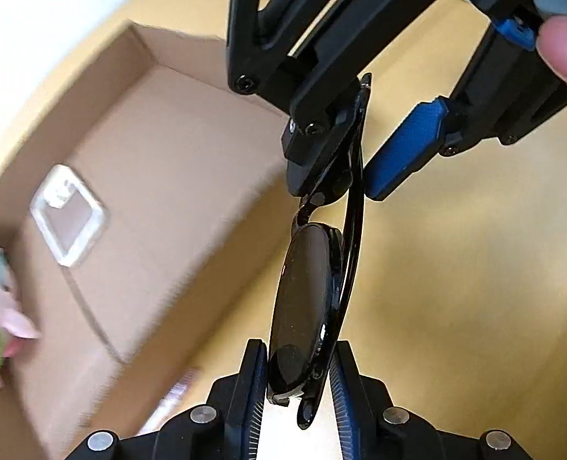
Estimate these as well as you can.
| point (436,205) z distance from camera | 23.1 cm |
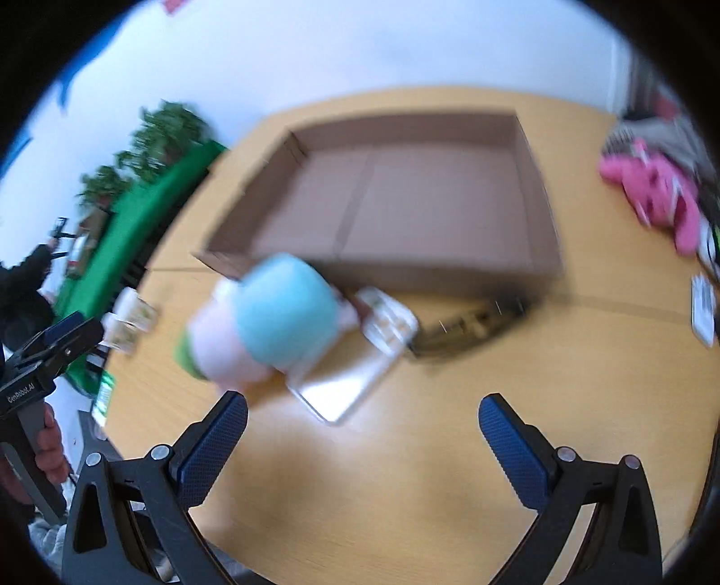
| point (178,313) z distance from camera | 42.0 cm |
